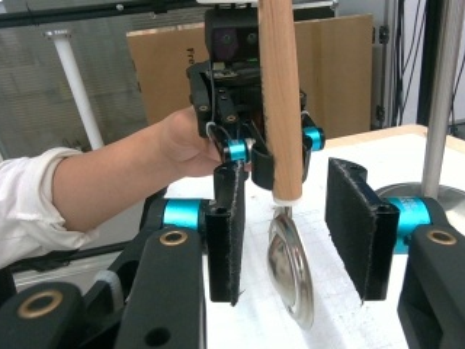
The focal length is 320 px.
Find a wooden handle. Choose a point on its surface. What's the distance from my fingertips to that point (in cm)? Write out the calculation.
Where the fingertips would meet: at (279, 192), depth ≈ 11.2 cm
Wooden handle: at (276, 25), depth ≈ 14.4 cm
Ahead = object depth − fingertip depth = 14.4 − 11.2 = 3.2 cm
Right of the fingertips ≈ 0.2 cm
Down from the fingertips ≈ -7.5 cm
Distance = √(ahead² + right² + down²) = √(3.2² + 0.2² + (-7.5)²) = 8.2 cm
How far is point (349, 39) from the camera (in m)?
1.790
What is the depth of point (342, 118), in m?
1.970
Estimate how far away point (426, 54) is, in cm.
129.0
